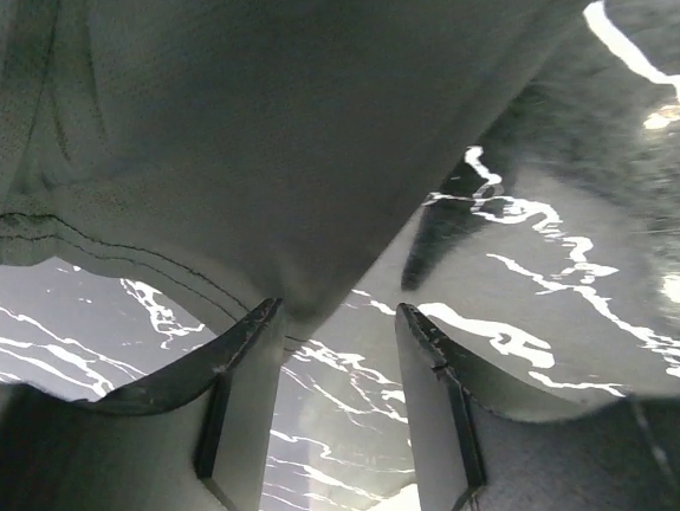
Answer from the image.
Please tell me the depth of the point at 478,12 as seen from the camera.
9.3 centimeters
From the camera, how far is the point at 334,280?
15.6 centimeters
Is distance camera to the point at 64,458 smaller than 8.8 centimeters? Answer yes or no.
yes
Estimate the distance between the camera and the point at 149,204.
14.3 centimeters
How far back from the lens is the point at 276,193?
13.5 centimeters
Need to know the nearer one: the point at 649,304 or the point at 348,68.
the point at 348,68
